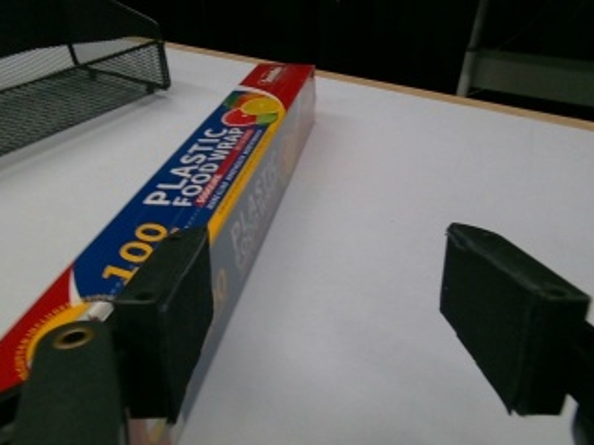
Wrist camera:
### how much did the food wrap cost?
can't tell from the photo.

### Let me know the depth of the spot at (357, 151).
Around 35.3cm

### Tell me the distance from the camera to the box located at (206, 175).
Around 21.3cm

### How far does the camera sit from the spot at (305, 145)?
Around 36.2cm

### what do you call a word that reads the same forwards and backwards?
it's called a palindrome, like "level".

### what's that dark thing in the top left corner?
it's a black mesh basket or tray sitting on the table.

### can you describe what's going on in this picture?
a gripper with two dark, blocky fingers is hovering over a white tabletop. a long, colorful box of plastic food wrap lies on the left, with a black mesh basket behind it. the background past the table edge is mostly dark.

